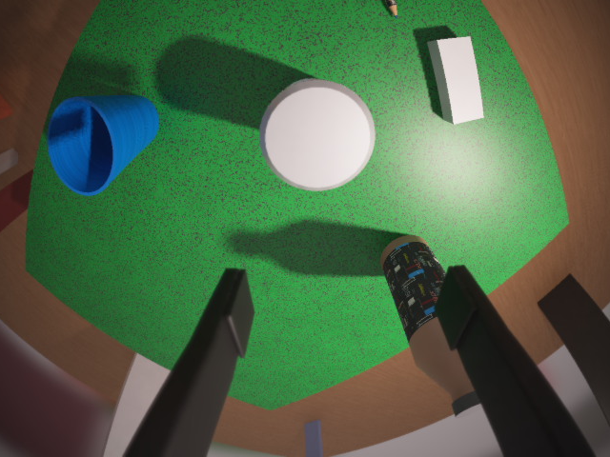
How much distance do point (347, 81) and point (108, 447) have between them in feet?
4.421

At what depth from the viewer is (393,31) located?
203 millimetres

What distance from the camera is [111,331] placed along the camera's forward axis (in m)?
0.442

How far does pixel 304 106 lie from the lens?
134mm

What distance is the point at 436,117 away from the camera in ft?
0.813

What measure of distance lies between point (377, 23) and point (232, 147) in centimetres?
19.1

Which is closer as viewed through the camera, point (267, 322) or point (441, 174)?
point (441, 174)

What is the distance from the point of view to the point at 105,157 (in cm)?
21.9

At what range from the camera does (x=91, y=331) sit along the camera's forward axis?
176.5cm

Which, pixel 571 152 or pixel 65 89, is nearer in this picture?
pixel 65 89

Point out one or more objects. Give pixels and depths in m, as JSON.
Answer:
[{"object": "bottle", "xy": [419, 319], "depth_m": 0.230}, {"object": "can", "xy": [316, 134], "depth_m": 0.142}, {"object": "cup", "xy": [91, 141], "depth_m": 0.206}, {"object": "block", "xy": [457, 79], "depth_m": 0.205}]

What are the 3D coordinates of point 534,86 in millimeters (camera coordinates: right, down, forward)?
(1084, -685, 844)

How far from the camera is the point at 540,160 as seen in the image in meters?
0.266

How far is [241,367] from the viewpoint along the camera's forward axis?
0.489 m

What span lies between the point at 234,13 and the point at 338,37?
10.0 centimetres

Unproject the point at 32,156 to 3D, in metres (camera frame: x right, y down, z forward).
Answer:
(-1.550, -0.404, 0.959)

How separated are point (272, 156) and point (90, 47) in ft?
0.908
